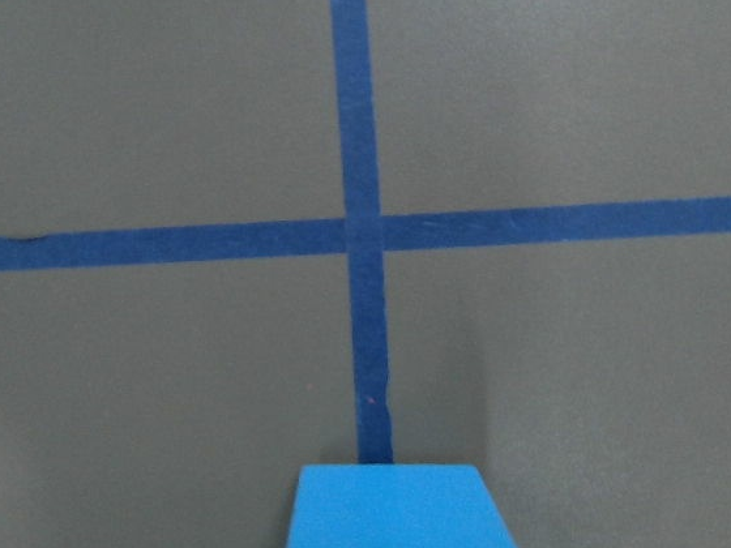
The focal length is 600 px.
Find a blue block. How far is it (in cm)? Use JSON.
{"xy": [373, 518], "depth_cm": 13.2}
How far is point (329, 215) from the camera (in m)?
0.171
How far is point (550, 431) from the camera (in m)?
0.172
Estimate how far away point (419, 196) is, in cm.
17.1
